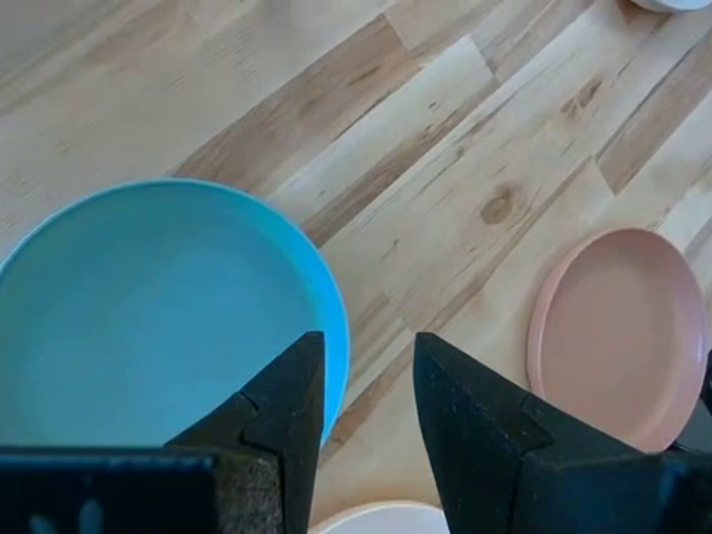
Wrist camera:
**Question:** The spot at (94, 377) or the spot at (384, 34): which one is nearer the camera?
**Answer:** the spot at (94, 377)

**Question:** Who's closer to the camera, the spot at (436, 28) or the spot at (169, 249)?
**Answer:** the spot at (169, 249)

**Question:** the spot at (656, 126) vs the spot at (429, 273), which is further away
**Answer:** the spot at (656, 126)

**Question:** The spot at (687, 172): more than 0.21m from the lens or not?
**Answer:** yes

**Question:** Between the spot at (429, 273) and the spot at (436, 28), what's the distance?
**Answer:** approx. 0.166m

